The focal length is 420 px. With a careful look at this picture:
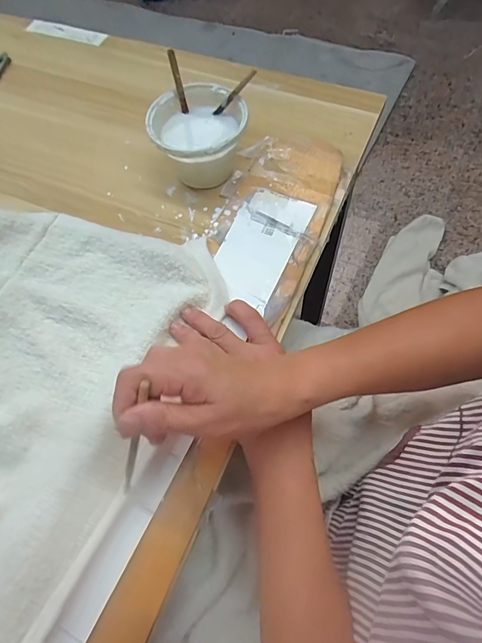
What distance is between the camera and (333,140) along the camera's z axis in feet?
1.75

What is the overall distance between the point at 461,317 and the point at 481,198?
1.25 metres

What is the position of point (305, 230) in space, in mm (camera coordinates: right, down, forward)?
(72, -102, 472)

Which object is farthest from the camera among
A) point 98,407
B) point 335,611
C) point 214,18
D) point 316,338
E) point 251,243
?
point 214,18

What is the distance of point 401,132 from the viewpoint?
151.6 cm

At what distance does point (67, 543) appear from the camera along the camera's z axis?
33.0 cm

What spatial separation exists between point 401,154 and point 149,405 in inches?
58.83

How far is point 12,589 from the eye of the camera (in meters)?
0.31

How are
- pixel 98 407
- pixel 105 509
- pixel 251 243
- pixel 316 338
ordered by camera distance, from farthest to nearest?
pixel 316 338
pixel 251 243
pixel 98 407
pixel 105 509

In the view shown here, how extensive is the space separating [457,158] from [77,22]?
1.61 metres

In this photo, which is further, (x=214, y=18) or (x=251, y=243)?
(x=214, y=18)

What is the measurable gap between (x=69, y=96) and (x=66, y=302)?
13.95 inches

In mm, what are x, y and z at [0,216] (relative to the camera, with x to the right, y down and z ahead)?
(-271, -119, 474)

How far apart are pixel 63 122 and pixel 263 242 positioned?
0.35 meters

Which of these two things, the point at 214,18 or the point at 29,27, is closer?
the point at 29,27

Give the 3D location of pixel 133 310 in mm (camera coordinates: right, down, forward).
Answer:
(-111, -11, 435)

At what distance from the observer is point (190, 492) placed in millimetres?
355

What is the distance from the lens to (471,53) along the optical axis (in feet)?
5.53

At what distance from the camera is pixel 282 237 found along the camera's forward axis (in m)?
0.47

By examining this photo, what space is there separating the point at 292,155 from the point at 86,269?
0.29 metres

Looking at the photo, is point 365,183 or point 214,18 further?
point 214,18

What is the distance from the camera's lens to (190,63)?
2.012 feet

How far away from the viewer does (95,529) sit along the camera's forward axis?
338mm
